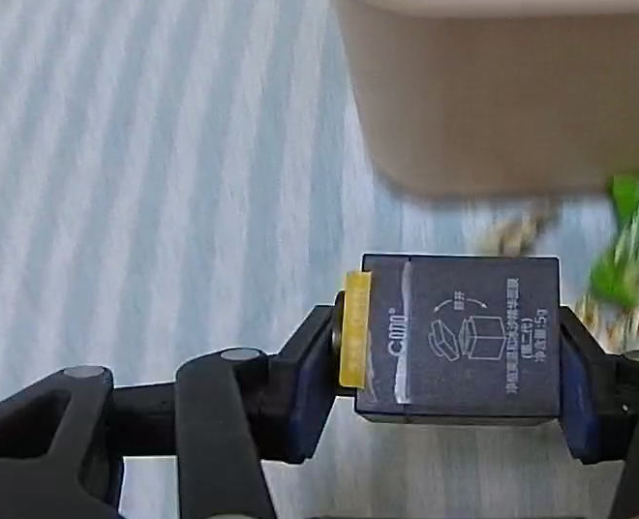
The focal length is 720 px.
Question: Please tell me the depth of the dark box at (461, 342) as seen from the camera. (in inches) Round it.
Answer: About 5 inches.

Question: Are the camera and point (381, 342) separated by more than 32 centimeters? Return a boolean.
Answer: false

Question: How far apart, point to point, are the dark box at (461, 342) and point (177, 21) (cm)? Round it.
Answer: About 27 centimeters, straight-line.

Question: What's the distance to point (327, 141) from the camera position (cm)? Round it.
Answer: 30 centimeters.

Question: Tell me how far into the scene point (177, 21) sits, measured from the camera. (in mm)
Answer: Point (177, 21) sits about 345 millimeters away.

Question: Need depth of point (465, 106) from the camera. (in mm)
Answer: It's roughly 224 millimeters from the lens.

